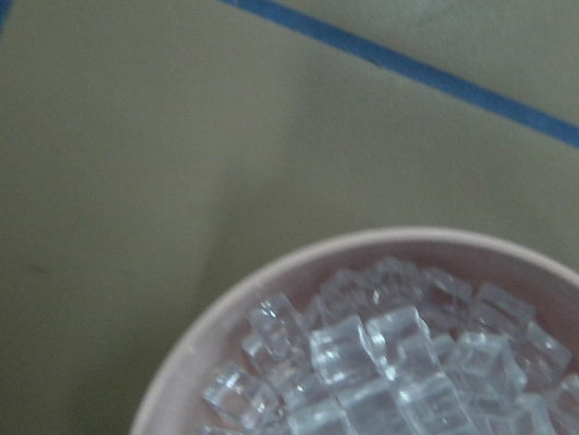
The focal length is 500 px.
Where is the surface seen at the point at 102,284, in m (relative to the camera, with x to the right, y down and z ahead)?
(-0.100, 0.036, 0.267)

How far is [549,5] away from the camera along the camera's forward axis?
0.863ft

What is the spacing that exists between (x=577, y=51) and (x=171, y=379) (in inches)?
10.04

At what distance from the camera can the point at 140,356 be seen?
0.27 metres

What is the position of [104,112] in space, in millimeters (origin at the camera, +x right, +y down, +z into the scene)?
(-99, -56, 268)

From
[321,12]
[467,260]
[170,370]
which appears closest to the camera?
[170,370]

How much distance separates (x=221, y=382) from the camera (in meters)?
0.22

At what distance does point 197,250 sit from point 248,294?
10.0cm

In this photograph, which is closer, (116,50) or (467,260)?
(467,260)

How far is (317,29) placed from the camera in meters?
0.27

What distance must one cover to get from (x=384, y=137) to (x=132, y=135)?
133 millimetres

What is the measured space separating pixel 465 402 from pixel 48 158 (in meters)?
0.24

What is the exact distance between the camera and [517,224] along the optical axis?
262 millimetres

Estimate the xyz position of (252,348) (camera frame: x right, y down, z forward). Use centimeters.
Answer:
(-1.6, 5.8, 22.0)

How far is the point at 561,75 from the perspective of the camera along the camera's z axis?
0.862 ft

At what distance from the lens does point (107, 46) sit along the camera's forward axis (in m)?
0.27

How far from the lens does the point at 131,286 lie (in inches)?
10.49

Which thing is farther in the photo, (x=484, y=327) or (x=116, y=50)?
(x=116, y=50)

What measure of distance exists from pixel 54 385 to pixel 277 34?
0.22m

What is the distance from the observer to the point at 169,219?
26.6cm

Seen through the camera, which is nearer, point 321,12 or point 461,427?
point 461,427

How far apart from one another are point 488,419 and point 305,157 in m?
0.15

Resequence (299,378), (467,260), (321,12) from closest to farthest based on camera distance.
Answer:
(467,260), (299,378), (321,12)
